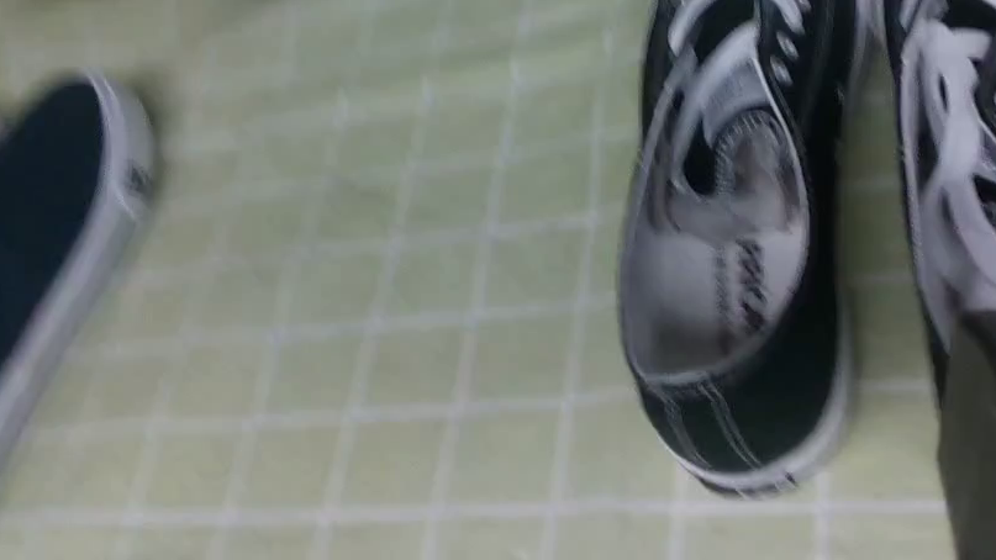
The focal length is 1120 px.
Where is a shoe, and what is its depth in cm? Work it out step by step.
Position in the image: (731, 292)
Endpoints: (638, 167), (836, 175)
Span in the image = √((836 − 638)² + (175 − 167)²) = 198 px
Actual span ≈ 6.5 cm
Distance = focal length × actual span / span in the image = 1120 × 6.5 / 198 = 36.8 cm
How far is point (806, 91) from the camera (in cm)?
36.4
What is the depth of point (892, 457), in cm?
36.0
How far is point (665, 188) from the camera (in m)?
0.396
